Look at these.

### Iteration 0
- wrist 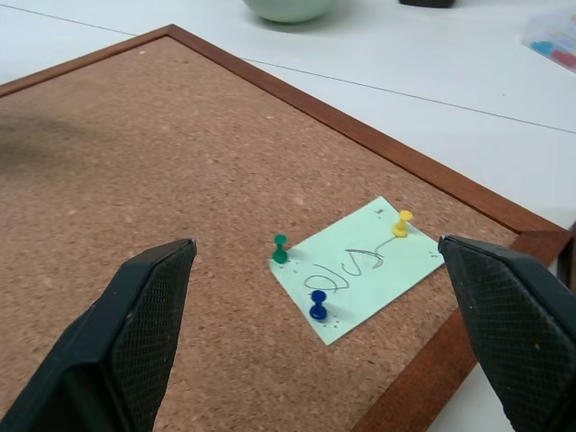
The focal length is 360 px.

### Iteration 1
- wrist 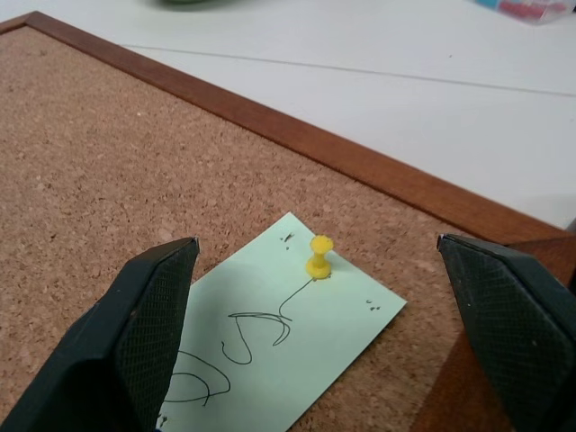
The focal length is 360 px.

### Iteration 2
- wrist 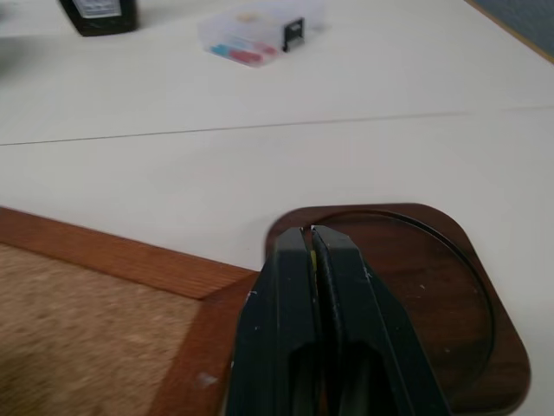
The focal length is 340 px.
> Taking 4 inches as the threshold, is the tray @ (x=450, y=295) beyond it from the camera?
yes
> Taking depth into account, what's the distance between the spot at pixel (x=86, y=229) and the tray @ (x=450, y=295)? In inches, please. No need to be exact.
~6 inches
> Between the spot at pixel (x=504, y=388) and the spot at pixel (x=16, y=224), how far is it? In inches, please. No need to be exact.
~8 inches
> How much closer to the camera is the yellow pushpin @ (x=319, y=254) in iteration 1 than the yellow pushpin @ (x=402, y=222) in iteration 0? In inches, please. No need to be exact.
3 inches
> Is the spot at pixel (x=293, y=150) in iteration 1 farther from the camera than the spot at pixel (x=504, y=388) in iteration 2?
yes
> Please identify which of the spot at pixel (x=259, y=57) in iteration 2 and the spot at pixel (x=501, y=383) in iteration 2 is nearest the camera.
the spot at pixel (x=501, y=383) in iteration 2
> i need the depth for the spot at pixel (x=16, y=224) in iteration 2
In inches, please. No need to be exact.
~6 inches
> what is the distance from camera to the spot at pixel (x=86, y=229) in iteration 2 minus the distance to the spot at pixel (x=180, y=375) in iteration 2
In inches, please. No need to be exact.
~2 inches
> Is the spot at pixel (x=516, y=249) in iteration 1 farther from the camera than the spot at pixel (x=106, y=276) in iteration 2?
no
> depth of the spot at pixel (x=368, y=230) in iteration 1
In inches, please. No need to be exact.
~5 inches
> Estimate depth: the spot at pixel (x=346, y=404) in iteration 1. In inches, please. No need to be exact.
~3 inches
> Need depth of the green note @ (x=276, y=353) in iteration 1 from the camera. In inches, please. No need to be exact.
~4 inches
